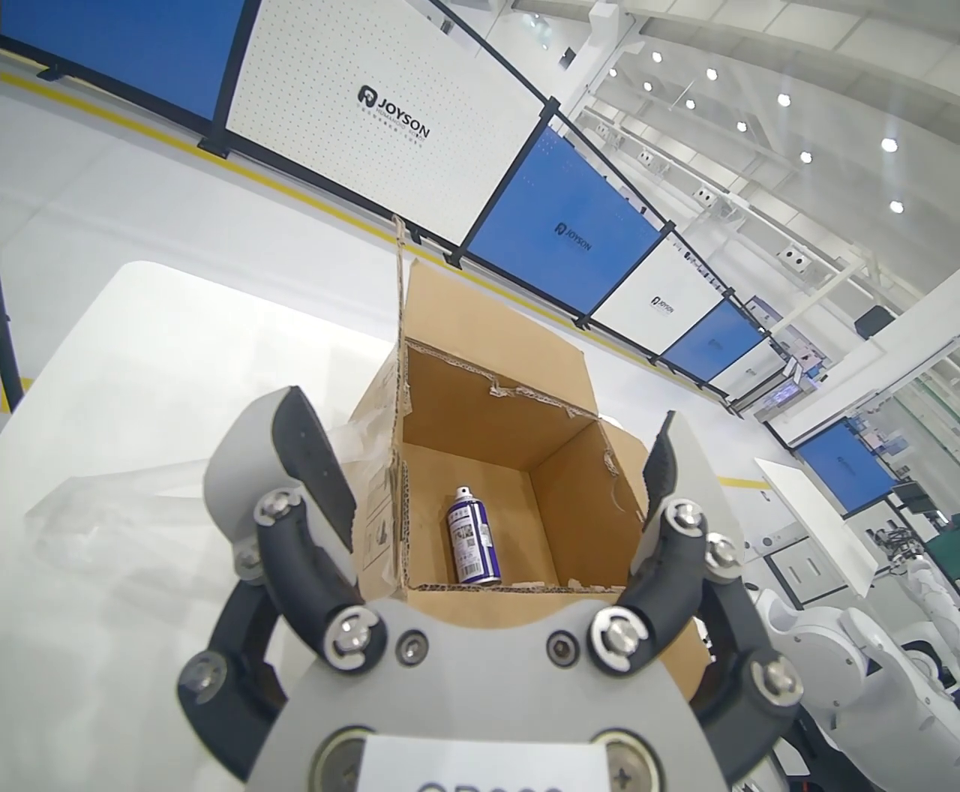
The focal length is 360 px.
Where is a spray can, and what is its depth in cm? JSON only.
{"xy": [474, 533], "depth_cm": 38.8}
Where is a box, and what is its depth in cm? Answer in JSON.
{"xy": [480, 336], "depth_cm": 42.6}
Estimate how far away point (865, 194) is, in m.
5.499
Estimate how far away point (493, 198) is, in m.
2.382
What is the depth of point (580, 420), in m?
0.498
